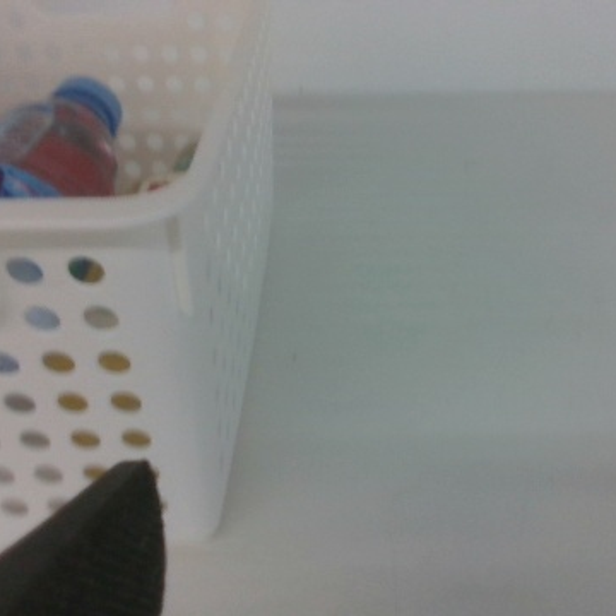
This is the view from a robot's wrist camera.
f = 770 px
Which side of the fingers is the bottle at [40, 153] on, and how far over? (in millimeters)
Left: 153 mm
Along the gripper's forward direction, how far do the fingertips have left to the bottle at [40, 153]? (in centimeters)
About 24.3 cm
